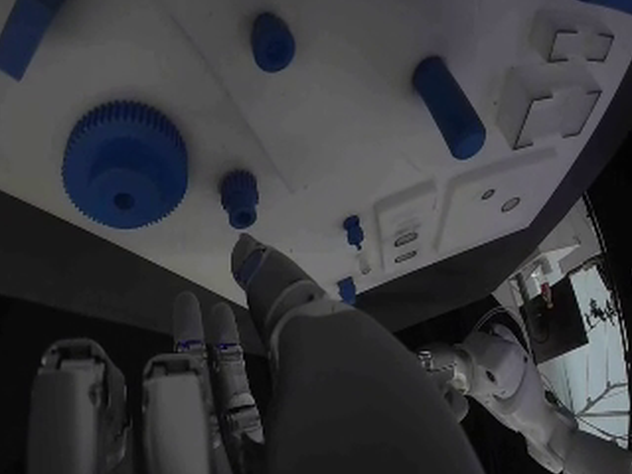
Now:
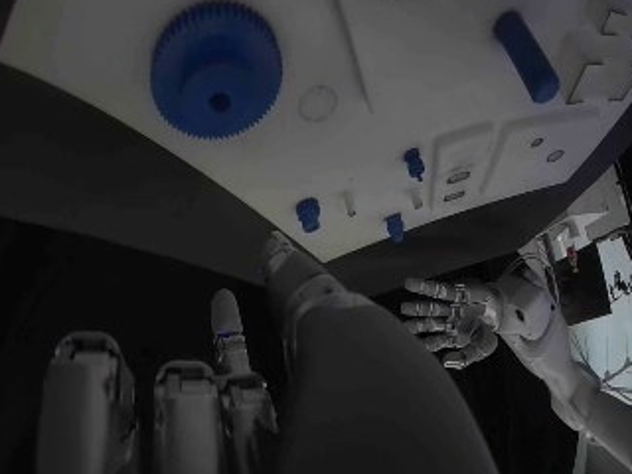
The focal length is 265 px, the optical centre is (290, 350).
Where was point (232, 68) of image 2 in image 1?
[128, 169]
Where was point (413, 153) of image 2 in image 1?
[353, 220]
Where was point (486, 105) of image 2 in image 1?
[424, 163]
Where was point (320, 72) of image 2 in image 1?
[232, 154]
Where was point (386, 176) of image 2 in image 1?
[328, 244]
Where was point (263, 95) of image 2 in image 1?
[171, 187]
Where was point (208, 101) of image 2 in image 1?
[113, 200]
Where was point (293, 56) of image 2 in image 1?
[200, 143]
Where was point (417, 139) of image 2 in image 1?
[355, 206]
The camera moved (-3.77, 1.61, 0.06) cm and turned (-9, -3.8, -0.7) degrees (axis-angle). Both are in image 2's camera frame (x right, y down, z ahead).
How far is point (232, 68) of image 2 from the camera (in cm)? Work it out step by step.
Same point in image 1: (128, 169)
Lens distortion: too large to triangulate
Depth ≈ 8.2 cm
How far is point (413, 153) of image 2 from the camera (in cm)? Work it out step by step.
Same point in image 1: (353, 220)
Lens distortion: too large to triangulate
Depth ≈ 18.0 cm
